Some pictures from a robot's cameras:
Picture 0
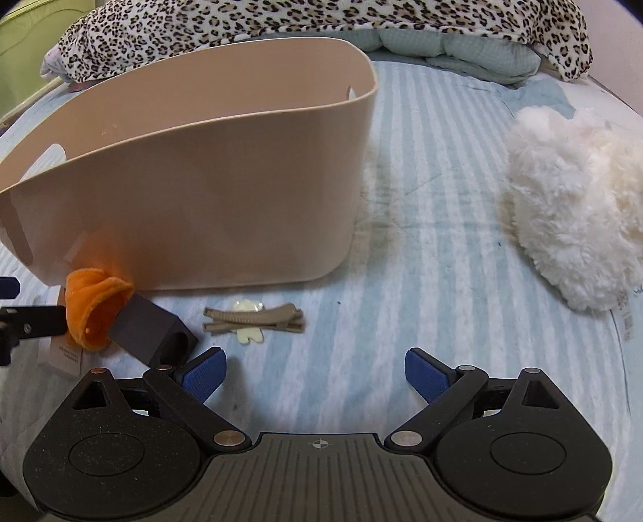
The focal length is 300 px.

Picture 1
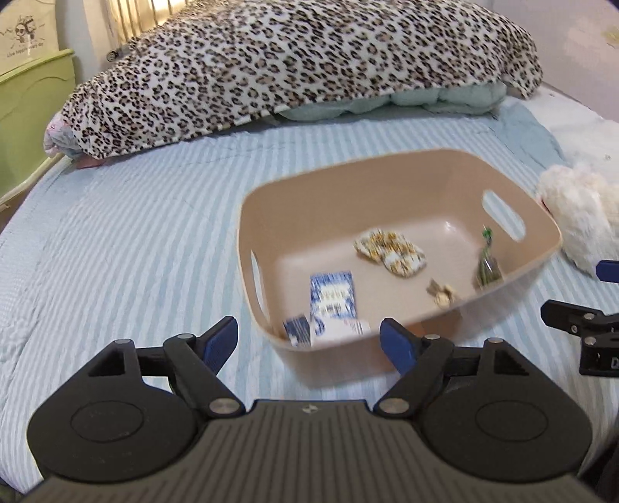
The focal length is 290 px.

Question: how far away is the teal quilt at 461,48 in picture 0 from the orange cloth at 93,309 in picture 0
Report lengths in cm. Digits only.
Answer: 72.6

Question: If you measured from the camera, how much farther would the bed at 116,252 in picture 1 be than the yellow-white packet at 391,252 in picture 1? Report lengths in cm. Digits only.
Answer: 5.9

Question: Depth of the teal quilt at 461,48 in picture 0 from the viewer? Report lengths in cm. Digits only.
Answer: 43.3

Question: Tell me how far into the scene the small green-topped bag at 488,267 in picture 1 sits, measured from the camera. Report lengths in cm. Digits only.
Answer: 28.6

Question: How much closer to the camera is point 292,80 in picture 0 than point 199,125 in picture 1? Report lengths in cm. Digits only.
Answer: 39.6

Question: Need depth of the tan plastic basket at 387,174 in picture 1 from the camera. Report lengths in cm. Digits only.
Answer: 32.6

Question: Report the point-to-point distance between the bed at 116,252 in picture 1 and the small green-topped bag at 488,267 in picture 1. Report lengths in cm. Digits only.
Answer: 53.0

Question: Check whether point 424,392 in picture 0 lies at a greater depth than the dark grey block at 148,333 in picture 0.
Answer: No

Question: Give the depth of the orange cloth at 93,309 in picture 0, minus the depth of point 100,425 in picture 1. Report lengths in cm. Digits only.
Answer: 9.5

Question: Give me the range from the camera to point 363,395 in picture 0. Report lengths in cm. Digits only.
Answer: 14.9

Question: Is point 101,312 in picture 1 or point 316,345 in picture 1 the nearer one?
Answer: point 316,345 in picture 1

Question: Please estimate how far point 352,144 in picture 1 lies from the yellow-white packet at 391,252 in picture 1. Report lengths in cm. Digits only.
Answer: 32.4

